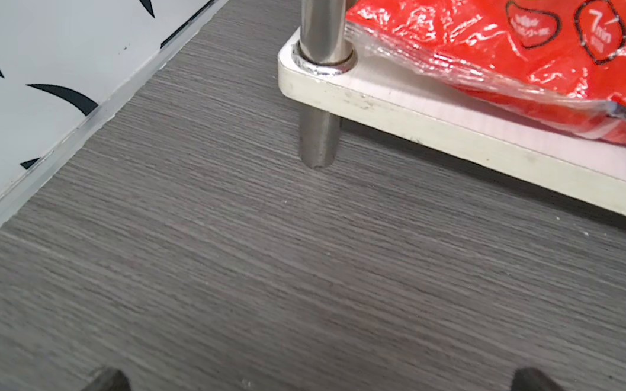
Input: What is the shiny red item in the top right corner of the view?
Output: A red plastic package
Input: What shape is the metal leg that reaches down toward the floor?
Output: It is a round, upright cylinder.
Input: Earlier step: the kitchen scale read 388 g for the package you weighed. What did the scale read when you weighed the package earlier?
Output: The scale read 388 g.
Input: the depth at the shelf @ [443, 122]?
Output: 16.5 cm.
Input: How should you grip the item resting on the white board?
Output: Gently, so the plastic doesn't tear
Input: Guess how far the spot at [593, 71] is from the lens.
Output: 13.4 cm.
